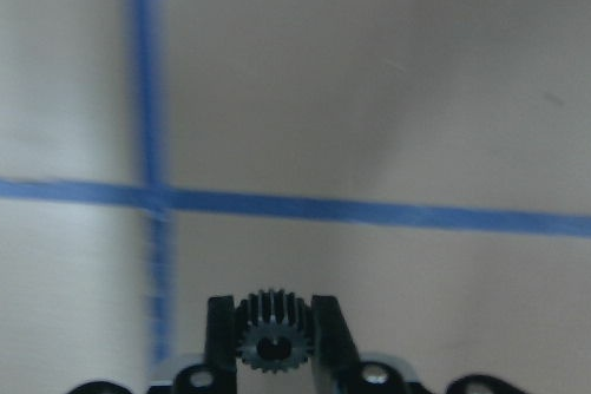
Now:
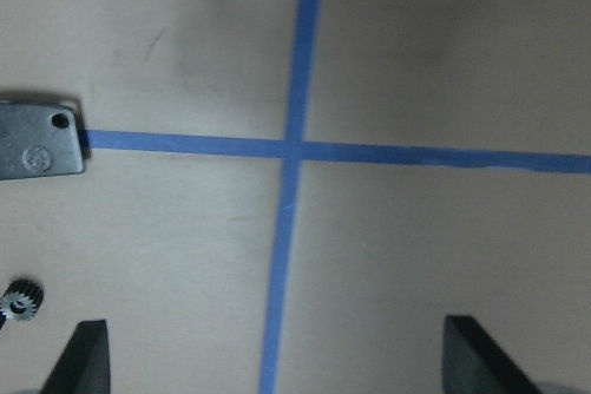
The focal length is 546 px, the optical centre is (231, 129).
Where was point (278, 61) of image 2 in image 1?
out of view
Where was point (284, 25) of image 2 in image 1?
out of view
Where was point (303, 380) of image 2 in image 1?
out of view
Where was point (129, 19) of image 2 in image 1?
out of view
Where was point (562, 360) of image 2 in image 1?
out of view
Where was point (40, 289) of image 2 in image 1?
out of view
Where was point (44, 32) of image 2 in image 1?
out of view
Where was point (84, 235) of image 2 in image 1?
out of view
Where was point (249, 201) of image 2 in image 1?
out of view
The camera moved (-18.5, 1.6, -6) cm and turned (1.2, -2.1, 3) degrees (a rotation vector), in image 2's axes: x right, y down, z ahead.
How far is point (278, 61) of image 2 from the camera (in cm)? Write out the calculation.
In image 1: out of view, so can't triangulate
Depth by eye ≈ 28.9 cm
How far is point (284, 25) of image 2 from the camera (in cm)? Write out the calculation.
In image 1: out of view, so can't triangulate
Depth by eye ≈ 28.2 cm
